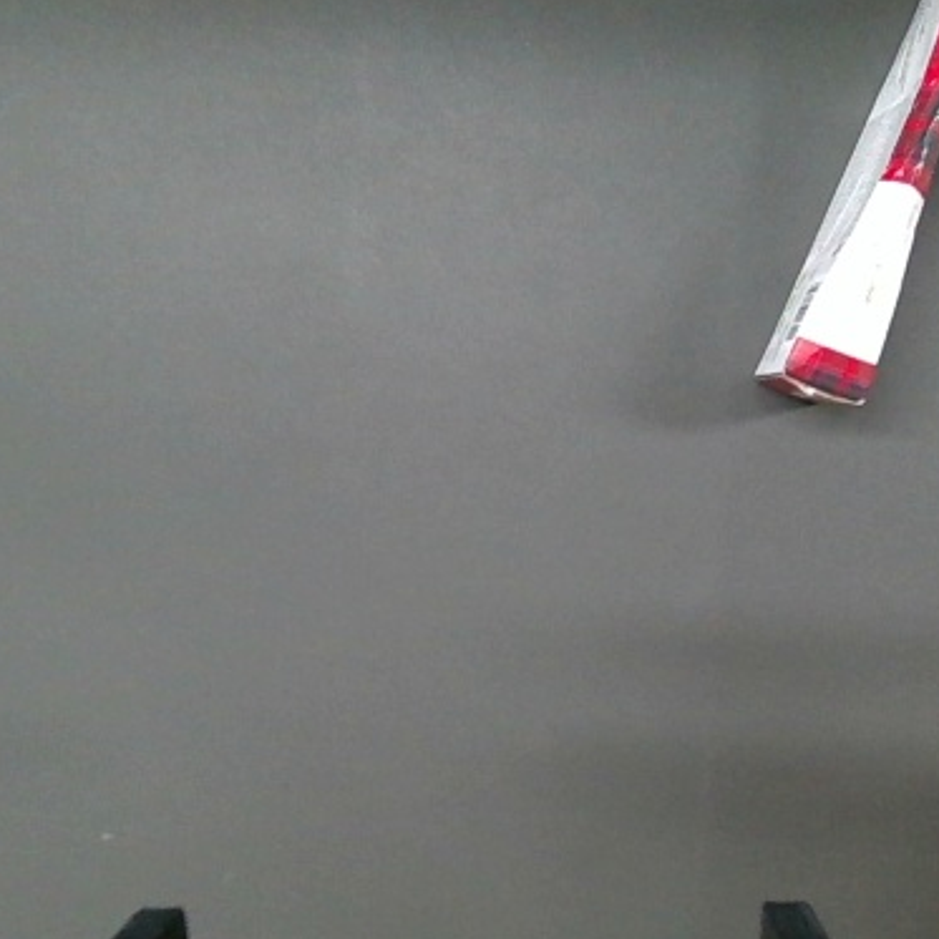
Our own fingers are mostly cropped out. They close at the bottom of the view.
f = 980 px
[request] sideways offset the box at pixel (892, 212) vs gripper
A: right: 16 centimetres
B: left: 16 centimetres
[reply] A
[request] Along the gripper's pointing direction, would the box at pixel (892, 212) lie beyond a 60 centimetres advance?
A: No
B: Yes
[reply] A
